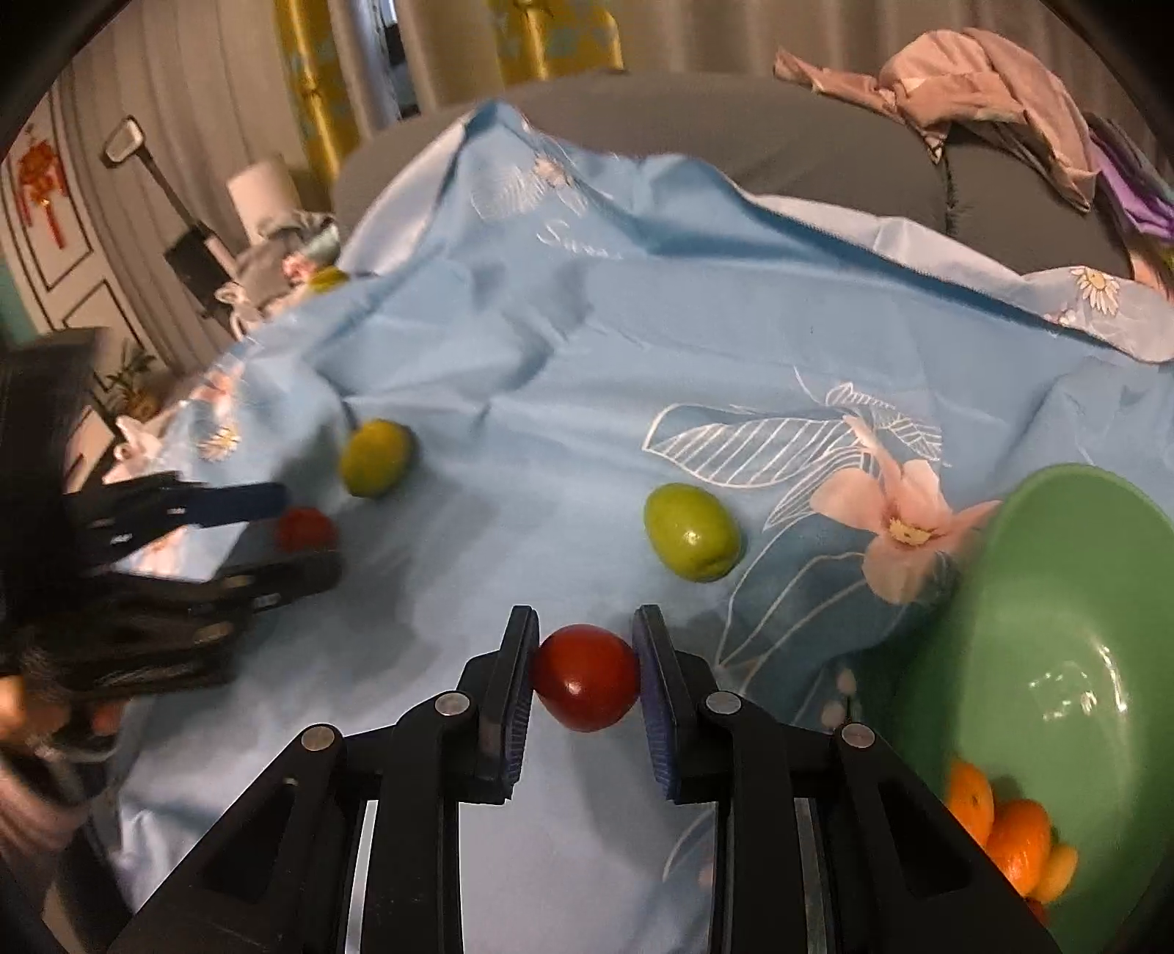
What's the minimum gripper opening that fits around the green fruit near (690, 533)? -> 44 mm
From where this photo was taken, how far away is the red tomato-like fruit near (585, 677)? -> 103 mm
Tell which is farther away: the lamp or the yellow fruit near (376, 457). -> the lamp
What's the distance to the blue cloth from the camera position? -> 252 mm
